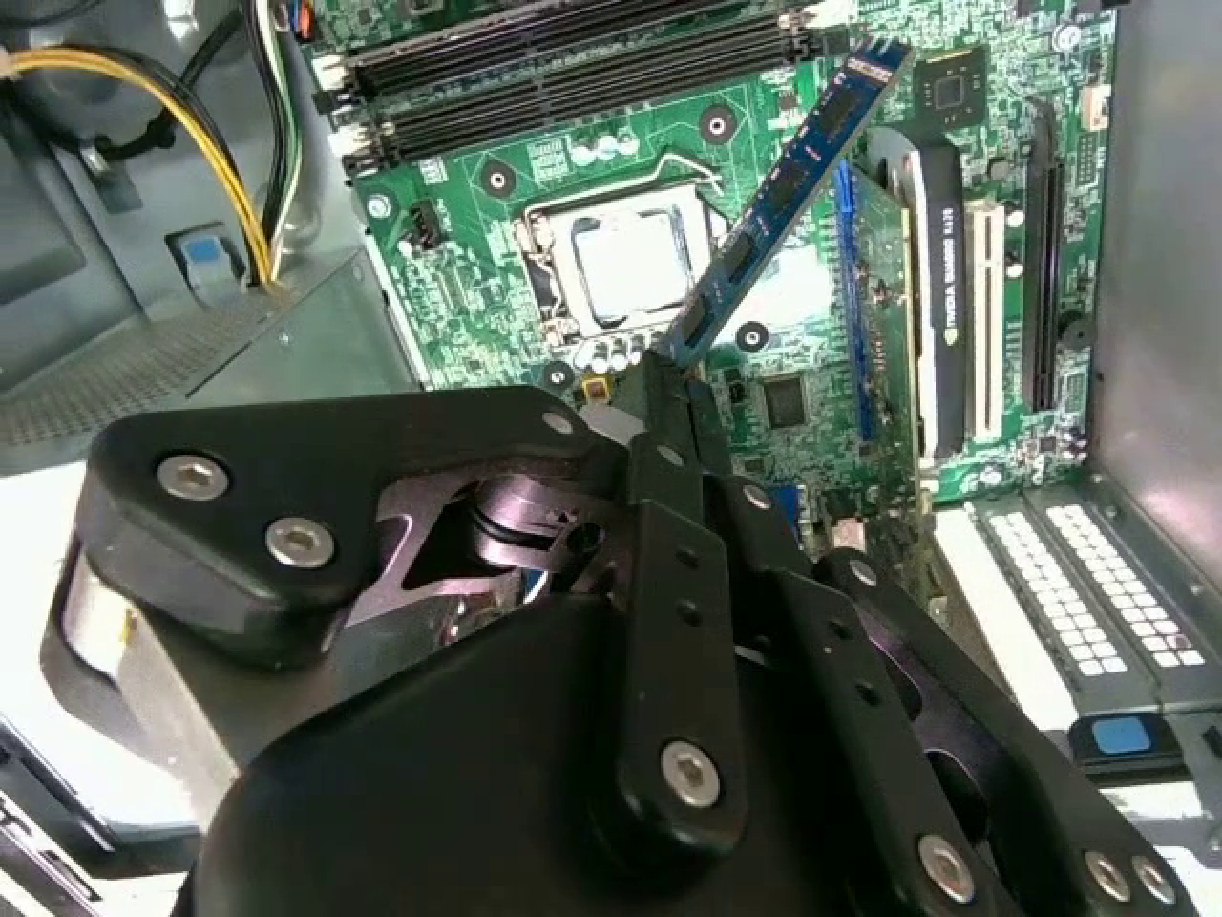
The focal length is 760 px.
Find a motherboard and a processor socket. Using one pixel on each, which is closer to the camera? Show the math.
Motherboard: pixel (802, 409), depth ~ 29.2 cm
Processor socket: pixel (621, 258), depth ~ 26.2 cm
Compare the depths: 26.2 < 29.2
Closer to the camera: processor socket
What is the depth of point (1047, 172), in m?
0.233
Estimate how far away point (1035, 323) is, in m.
0.260
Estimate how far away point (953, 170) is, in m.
0.183
